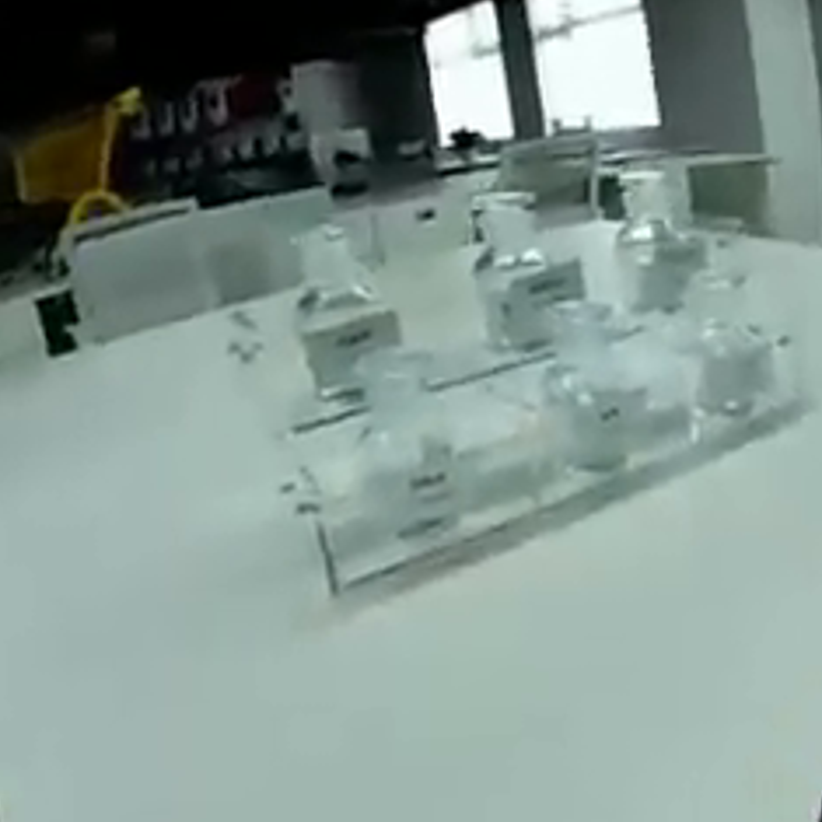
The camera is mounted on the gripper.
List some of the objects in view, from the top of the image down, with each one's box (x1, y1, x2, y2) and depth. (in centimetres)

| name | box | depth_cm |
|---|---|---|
| clear glass bottle | [616, 168, 707, 315] | 43.6 |
| clear glass bottle | [476, 192, 584, 350] | 40.0 |
| clear glass bottle | [297, 224, 402, 395] | 36.3 |
| clear glass bottle | [686, 269, 777, 416] | 41.8 |
| clear glass bottle | [546, 301, 651, 472] | 38.4 |
| clear glass bottle | [357, 350, 462, 539] | 35.0 |

